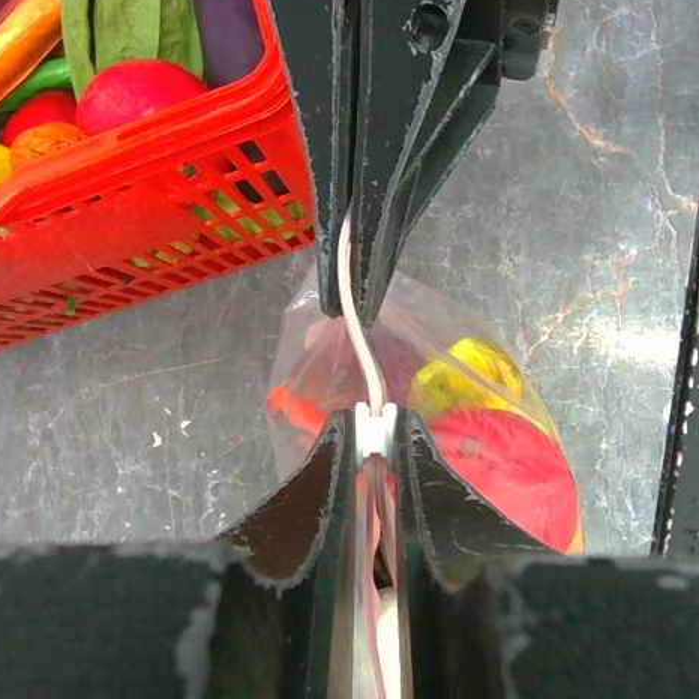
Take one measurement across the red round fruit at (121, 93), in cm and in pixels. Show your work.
Physical span ≈ 5.6 cm
Edge pixels: (78, 110), (185, 69)
Apparent span = √((185 - 78)² + (110 - 69)²) = 115 px
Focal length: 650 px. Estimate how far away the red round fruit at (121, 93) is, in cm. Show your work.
Depth = focal length × physical span / apparent span = 650 × 5.6 / 115 = 31.7 cm
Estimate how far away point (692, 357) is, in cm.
42.1
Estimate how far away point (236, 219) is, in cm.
37.1
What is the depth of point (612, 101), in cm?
45.7
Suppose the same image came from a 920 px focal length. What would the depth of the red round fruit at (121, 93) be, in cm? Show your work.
Depth = focal length × physical span / apparent span = 920 × 5.6 / 115 = 44.8 cm
